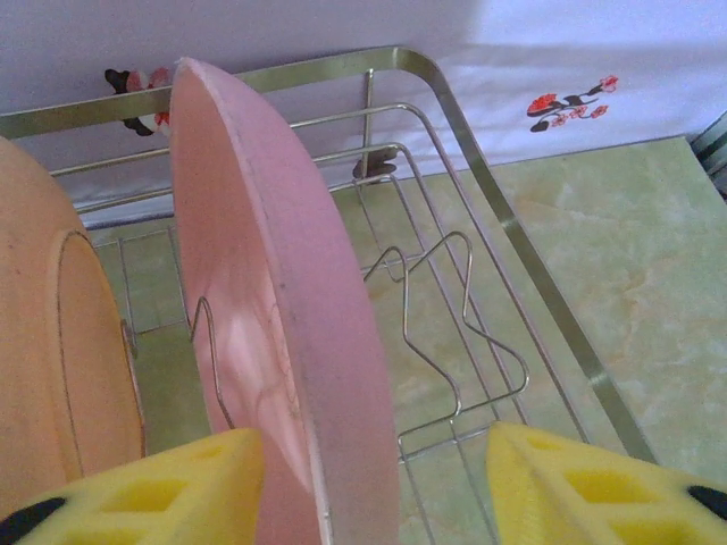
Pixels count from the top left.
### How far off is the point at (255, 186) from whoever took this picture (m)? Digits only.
0.08

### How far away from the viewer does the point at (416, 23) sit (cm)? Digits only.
22

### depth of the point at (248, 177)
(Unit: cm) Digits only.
8

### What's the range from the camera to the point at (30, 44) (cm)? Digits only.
18

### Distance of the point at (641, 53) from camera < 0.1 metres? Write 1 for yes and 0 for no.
0

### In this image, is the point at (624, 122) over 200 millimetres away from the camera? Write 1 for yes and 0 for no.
1

